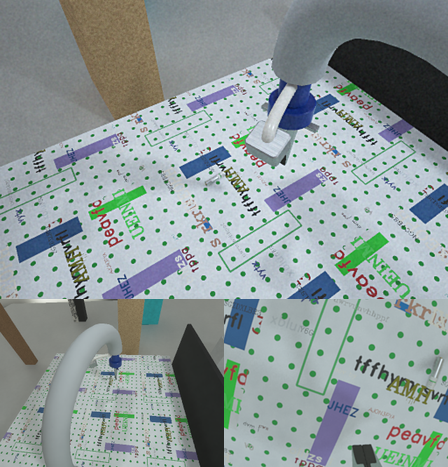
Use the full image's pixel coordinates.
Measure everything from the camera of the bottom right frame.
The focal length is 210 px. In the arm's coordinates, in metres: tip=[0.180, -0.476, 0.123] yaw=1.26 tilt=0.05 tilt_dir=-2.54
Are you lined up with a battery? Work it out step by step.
Battery: pixel (435, 373)
Going straight down, the gripper lands at: (352, 402)
Gap right in the image ≈ 0.111 m
Gap up in the image ≈ 0.043 m
Image right, in the arm's axes = (cos(yaw), sin(yaw)) = (cos(1.26), sin(1.26)) = (0.306, 0.952)
Image up, in the arm's axes = (-sin(yaw), cos(yaw)) = (-0.952, 0.306)
Move = gap right × image right + gap up × image up = 0.111 × (0.306, 0.952) + 0.043 × (-0.952, 0.306) = (-0.007, 0.119) m
Target = tip + move = (0.180, -0.476) + (-0.007, 0.119) = (0.173, -0.357) m
Length of the move = √((-0.007)² + 0.119²) = 0.119 m
Lined up (within 0.02 m)? 0.119 ≥ 0.02, so no
